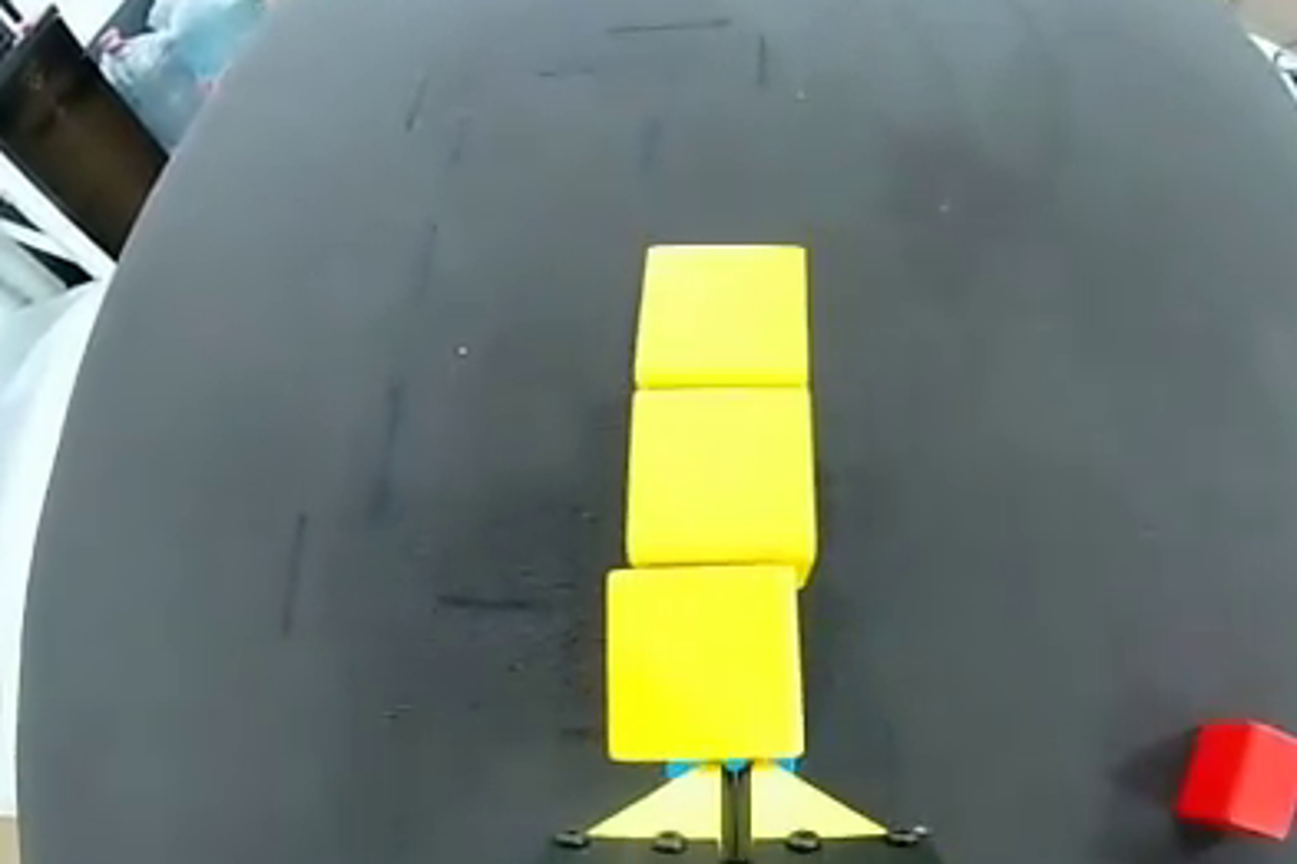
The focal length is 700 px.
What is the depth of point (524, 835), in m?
0.18
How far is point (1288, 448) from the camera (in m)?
0.21
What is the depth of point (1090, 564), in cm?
19.8
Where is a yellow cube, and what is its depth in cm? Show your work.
Pixel: (706, 676)
Endpoints: (610, 663), (799, 663)
Apparent size = 799 - 610 = 189 px
Real size ≈ 2.9 cm
Depth = focal length · real size / apparent size = 700 · 2.9 / 189 = 10.7 cm
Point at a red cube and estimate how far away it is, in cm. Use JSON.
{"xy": [1249, 769], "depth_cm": 14.9}
